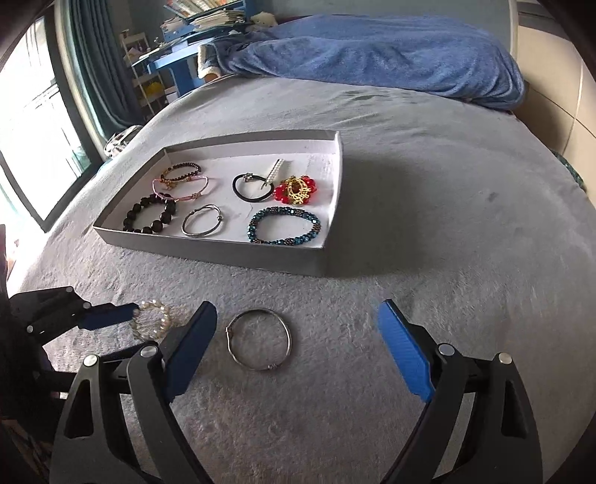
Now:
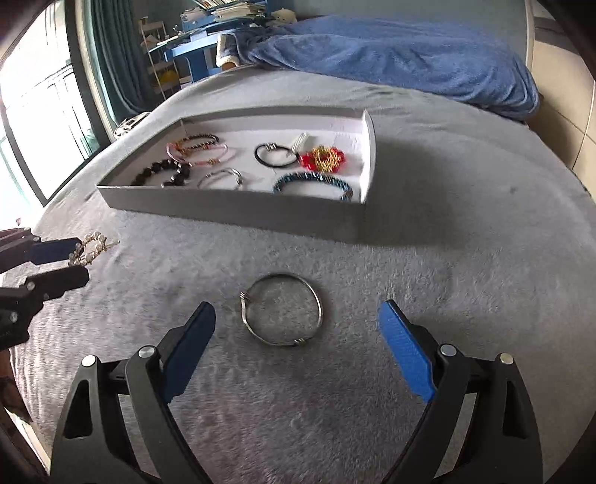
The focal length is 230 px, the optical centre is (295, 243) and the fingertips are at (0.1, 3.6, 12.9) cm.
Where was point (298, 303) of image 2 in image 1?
[271, 334]
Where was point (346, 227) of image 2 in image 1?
[312, 264]
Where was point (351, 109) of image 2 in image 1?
[324, 131]
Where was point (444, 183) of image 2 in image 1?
[418, 199]
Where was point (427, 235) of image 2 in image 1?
[393, 261]
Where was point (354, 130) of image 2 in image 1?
[327, 151]
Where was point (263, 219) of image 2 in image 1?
[240, 260]
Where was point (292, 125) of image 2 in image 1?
[269, 149]
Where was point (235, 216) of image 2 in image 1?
[216, 258]
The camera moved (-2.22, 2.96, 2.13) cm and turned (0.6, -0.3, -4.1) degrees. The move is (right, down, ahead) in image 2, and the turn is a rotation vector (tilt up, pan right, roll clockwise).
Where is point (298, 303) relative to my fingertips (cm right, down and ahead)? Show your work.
In image 1: (271, 334)
Lens distortion: too large to triangulate
Depth ≈ 12.9 cm
Right of the camera = (x − centre x) × depth ÷ focal length = (298 − 295) × 12.9 ÷ 230 = 0.2 cm
Down from the camera = (y − centre y) × depth ÷ focal length = (303 − 243) × 12.9 ÷ 230 = 3.4 cm
From the fingertips = (right, down, depth) − fingertips = (0.2, 3.4, 12.9) − (0.1, 3.6, 12.9) = (0.1, -0.2, 0.0) cm
Would the fingertips close on that exact spot? yes
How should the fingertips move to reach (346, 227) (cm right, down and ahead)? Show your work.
In image 1: (312, 264)
Lens distortion: small
With the camera's turn undone = (312, 264) rotated by (-0.6, 0.3, 4.1) degrees = (312, 268)
Disparity in y = 268 − 227 = 41 px
Pixels from centre = 268 − 243 = 25 px
Depth = (focal length × move down − pixels from centre × move ahead) ÷ disparity = (230 × 2.96 − 25 × 2.13) ÷ 41 = (680.8 − 53.25) ÷ 41 = 627.55 ÷ 41 = 15.3 cm
Right of the camera = (x − centre x) × depth ÷ focal length = (346 − 295) × 15.3 ÷ 230 = 3.4 cm
Down from the camera = (y − centre y) × depth ÷ focal length = (227 − 243) × 15.3 ÷ 230 = -1.1 cm
From the fingertips = (right, down, depth) − fingertips = (3.4, -1.1, 15.3) − (0.1, 3.6, 12.9) = (3.3, -4.7, 2.4) cm
Would the fingertips close on that exact spot? no
